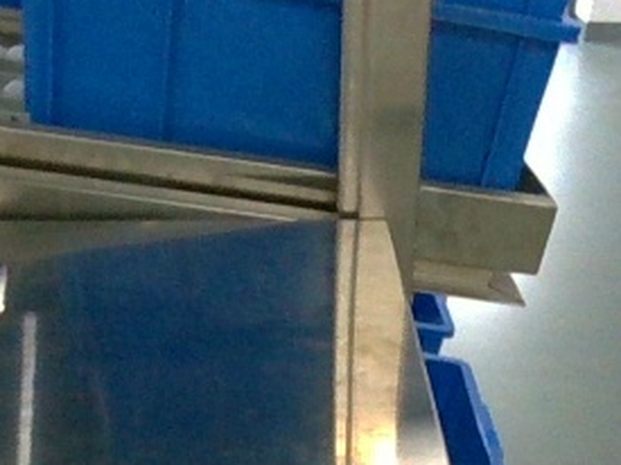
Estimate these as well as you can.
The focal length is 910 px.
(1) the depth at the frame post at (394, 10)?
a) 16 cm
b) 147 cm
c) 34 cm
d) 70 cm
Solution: d)
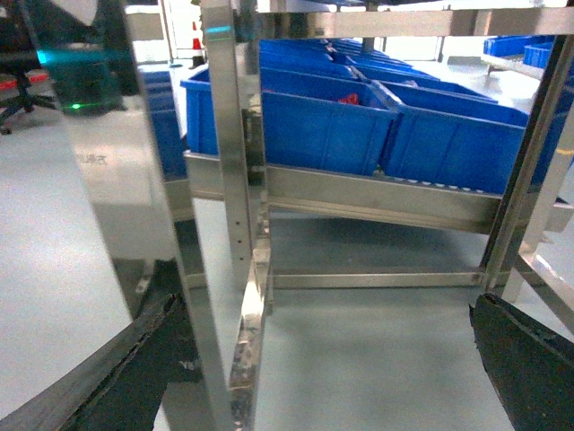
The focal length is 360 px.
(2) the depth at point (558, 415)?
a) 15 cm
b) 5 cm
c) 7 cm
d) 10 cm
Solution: c)
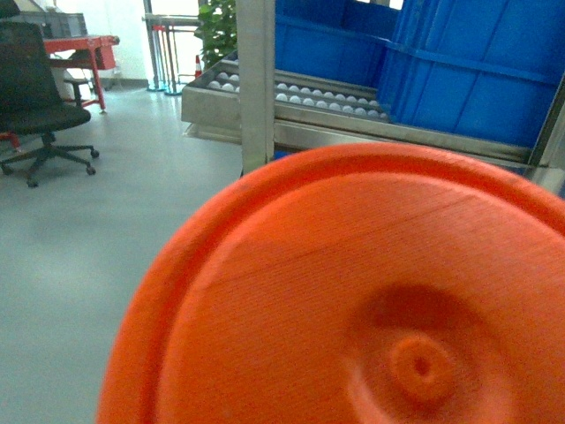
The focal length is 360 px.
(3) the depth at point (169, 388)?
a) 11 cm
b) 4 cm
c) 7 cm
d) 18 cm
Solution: c)
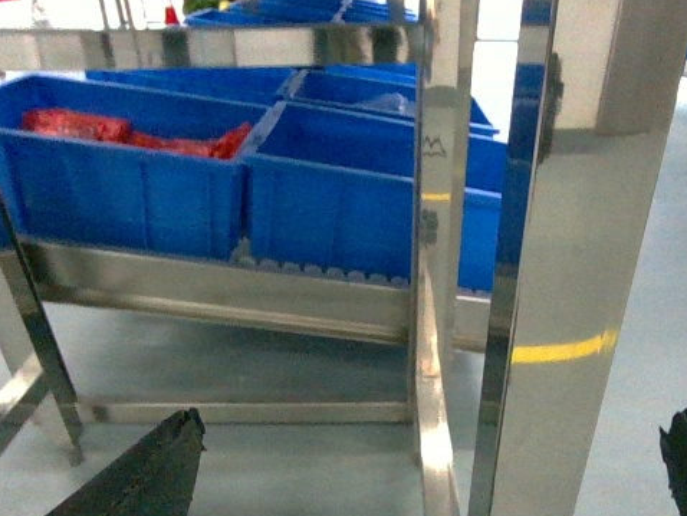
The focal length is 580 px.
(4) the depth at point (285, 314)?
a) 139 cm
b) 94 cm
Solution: b)
